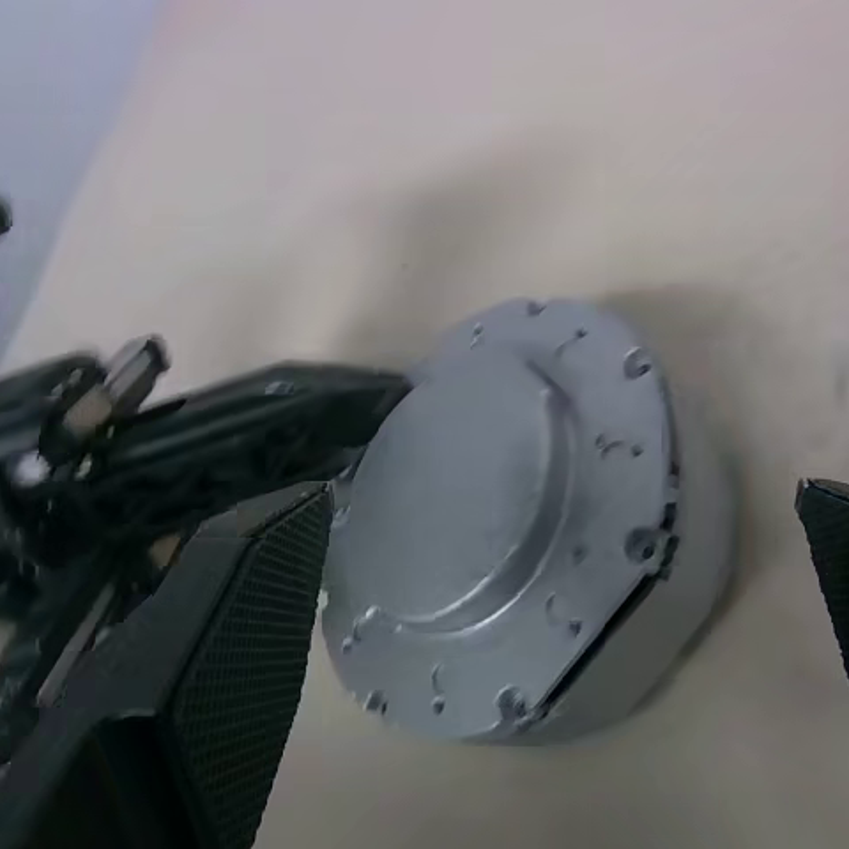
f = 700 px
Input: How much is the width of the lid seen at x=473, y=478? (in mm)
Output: 75 millimetres
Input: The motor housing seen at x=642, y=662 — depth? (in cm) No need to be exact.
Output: 12 centimetres
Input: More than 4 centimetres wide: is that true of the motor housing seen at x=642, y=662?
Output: yes
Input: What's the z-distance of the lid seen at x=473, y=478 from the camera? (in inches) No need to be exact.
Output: 5 inches
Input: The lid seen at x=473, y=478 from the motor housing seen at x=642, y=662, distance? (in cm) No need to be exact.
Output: 4 centimetres
